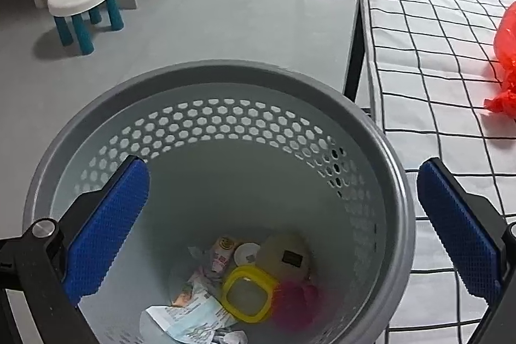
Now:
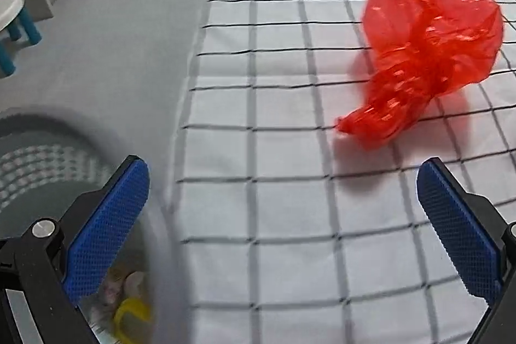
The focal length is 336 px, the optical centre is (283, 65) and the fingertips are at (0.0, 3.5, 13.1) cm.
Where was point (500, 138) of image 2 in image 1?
out of view
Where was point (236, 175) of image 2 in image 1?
[427, 129]
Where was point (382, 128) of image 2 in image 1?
out of view
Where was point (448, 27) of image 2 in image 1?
out of view
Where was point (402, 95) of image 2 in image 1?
out of view
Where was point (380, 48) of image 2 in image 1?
[509, 57]
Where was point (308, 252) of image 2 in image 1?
[478, 182]
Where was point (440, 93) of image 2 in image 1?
out of view
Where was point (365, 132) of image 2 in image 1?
[510, 106]
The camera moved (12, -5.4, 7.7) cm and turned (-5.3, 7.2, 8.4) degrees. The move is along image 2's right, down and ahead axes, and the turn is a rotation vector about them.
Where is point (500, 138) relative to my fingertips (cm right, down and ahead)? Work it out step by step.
In image 1: out of view, so can't triangulate
Depth: about 21.3 cm
Right of the camera: about 16.5 cm
Down from the camera: about 5.6 cm
From the fingertips = (right, down, depth) - fingertips = (16.5, 5.6, 21.3) - (0.0, 3.5, 13.1) = (16.5, 2.1, 8.2) cm
Between the fingers? no
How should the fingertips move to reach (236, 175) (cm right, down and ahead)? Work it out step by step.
In image 1: (427, 129)
Lens distortion: too large to triangulate
Depth: about 19.9 cm
Right of the camera: about -2.9 cm
Down from the camera: about 6.8 cm
From the fingertips = (right, down, depth) - fingertips = (-2.9, 6.8, 19.9) - (0.0, 3.5, 13.1) = (-2.9, 3.3, 6.8) cm
Between the fingers? no
